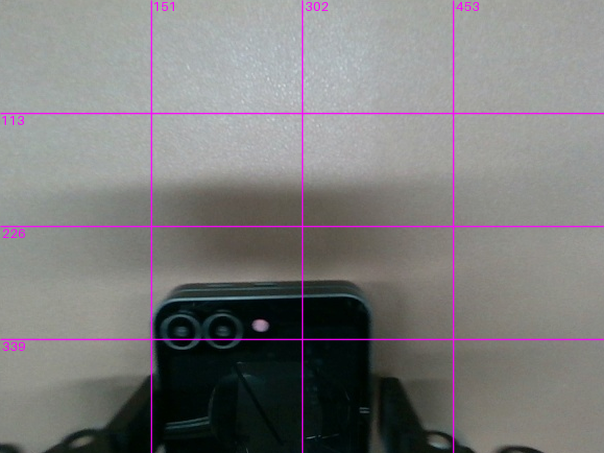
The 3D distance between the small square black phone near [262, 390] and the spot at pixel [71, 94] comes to 112 mm.
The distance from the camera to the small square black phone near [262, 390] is 131 mm.
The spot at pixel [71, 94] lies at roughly 125 mm from the camera.
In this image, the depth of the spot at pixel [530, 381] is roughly 149 mm.
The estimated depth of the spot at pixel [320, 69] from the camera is 127 mm.
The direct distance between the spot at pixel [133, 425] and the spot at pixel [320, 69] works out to 123 mm.
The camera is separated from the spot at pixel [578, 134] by 133 mm.
